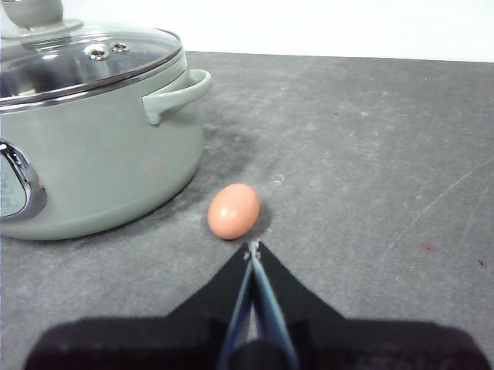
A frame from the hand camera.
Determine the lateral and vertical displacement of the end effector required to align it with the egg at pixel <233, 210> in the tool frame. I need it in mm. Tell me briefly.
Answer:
Move 16 millimetres left and 54 millimetres down.
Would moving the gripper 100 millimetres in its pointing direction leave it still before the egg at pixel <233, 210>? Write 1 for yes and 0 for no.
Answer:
1
